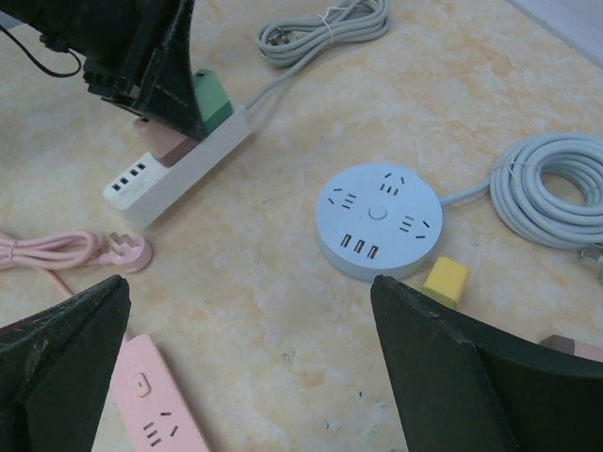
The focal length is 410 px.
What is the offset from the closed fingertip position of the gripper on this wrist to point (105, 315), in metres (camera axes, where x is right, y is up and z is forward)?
(-0.043, -0.006, -0.027)

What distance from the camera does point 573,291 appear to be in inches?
13.70

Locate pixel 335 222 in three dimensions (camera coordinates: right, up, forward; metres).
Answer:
(0.029, 0.003, 0.359)

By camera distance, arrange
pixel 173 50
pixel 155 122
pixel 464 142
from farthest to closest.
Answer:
pixel 464 142
pixel 155 122
pixel 173 50

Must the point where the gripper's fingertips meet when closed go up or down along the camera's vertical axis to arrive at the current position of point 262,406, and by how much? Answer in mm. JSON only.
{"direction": "down", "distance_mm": 119}

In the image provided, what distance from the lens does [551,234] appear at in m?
0.345

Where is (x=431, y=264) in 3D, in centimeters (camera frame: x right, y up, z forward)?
(11.2, -3.3, 36.6)

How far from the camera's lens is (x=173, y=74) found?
32.1 centimetres

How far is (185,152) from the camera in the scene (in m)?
0.375

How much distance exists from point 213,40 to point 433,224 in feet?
1.282

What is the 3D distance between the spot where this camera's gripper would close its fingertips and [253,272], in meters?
0.226

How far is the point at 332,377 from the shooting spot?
322 mm

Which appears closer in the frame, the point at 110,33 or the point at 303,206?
the point at 110,33

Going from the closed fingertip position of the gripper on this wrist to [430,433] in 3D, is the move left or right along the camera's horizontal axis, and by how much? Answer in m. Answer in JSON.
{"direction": "right", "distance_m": 0.050}

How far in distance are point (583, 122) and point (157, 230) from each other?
0.442 m

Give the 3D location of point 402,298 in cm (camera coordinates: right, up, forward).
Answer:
(2.9, -2.2, 12.3)

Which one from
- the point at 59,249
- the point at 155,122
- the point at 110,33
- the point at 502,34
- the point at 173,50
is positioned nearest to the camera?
the point at 110,33

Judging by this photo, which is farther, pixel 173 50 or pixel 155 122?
pixel 155 122

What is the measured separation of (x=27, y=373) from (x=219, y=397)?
26.3cm

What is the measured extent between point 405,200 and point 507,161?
96mm

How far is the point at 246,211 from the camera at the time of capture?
40.5 centimetres

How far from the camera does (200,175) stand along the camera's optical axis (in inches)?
15.83

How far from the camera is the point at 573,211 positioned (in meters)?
0.339

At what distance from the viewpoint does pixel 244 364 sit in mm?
330

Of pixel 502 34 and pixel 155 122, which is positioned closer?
pixel 155 122

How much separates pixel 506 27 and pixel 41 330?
1.927 feet

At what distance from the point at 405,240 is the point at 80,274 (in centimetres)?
30.6
